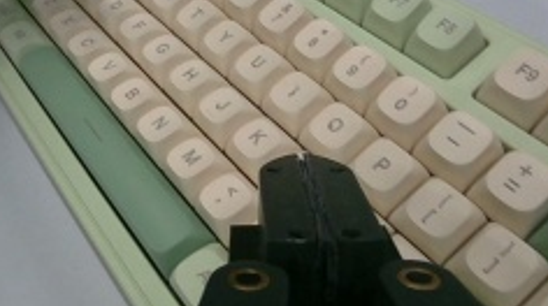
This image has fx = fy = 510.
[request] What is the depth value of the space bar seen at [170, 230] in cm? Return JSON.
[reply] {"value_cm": 14.4}
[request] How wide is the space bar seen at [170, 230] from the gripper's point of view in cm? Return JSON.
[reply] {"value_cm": 1.7}
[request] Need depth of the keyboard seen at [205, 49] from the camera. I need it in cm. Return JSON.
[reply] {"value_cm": 18.2}
